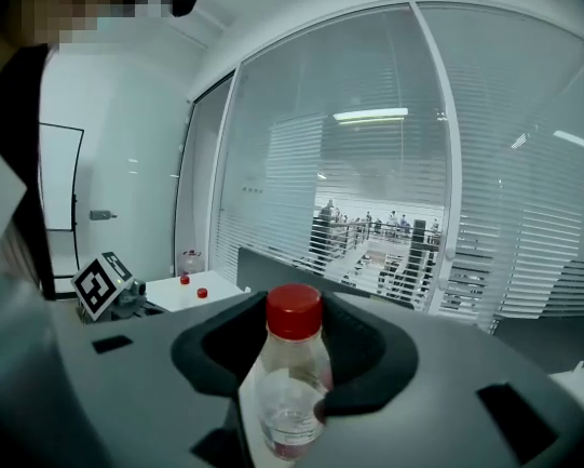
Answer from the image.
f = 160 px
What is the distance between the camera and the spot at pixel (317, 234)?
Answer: Approximately 67.2 cm.
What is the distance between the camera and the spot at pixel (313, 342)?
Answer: Approximately 10.1 cm.
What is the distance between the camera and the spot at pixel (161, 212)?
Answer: Approximately 148.2 cm.
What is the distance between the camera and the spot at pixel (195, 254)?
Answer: Approximately 205.9 cm.
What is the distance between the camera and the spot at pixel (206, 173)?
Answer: Approximately 205.7 cm.
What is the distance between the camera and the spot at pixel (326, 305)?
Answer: Approximately 10.3 cm.
